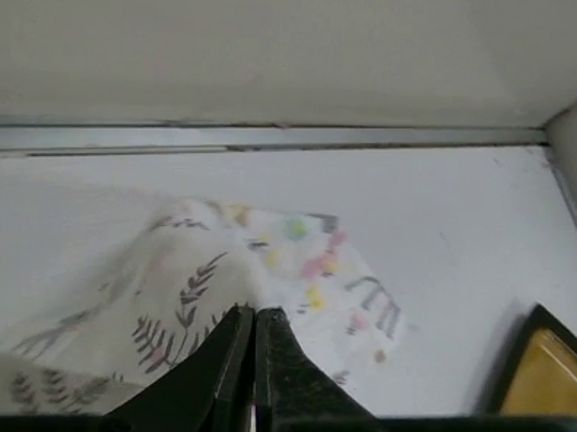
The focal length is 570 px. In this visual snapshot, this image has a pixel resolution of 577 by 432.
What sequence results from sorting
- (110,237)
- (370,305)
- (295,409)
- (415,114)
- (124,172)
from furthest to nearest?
(415,114), (370,305), (124,172), (110,237), (295,409)

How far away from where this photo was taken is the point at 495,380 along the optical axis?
2.044 feet

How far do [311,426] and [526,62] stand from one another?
73.7 cm

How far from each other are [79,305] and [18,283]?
49mm

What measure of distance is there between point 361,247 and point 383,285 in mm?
46

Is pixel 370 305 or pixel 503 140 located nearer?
pixel 370 305

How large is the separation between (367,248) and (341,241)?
0.120 ft

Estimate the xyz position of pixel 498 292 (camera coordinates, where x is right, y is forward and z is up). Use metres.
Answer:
(0.252, 0.684, -0.092)

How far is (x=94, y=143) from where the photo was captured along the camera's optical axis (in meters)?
0.515

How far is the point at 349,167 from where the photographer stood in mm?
652

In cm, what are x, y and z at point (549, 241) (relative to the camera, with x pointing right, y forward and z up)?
(35.2, 77.4, -3.5)

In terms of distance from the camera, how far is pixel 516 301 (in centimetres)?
69.4

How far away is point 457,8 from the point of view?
54.5 centimetres

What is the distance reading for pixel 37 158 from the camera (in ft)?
1.582

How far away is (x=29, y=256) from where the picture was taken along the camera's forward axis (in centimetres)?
44.5

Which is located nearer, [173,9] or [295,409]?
[295,409]

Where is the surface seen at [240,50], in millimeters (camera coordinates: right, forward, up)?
(-42, 507, 143)

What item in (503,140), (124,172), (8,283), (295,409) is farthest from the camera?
(503,140)

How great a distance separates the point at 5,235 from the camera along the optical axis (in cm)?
44.3

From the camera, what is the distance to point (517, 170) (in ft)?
2.641

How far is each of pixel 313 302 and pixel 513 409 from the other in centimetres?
26.0

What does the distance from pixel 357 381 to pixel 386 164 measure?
0.878ft
